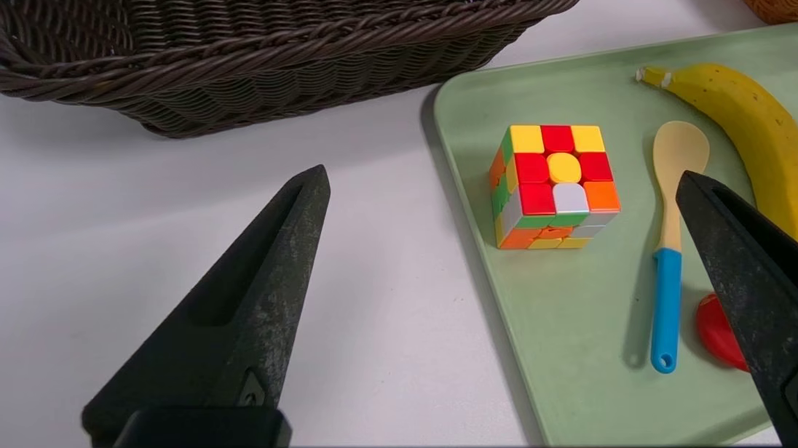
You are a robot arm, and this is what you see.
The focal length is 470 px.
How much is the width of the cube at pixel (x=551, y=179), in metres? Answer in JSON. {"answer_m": 0.075}
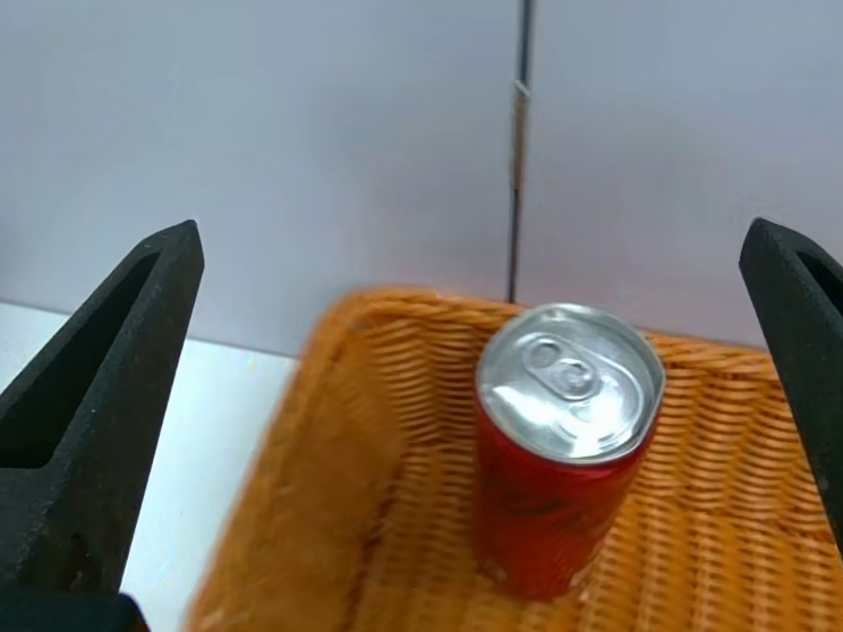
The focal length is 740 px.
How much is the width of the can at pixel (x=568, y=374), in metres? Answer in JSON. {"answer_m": 0.052}
